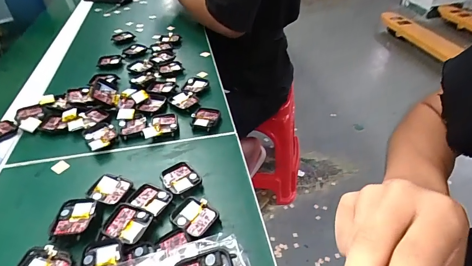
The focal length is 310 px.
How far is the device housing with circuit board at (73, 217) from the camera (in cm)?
30.1
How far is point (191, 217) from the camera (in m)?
0.302
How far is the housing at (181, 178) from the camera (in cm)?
35.0
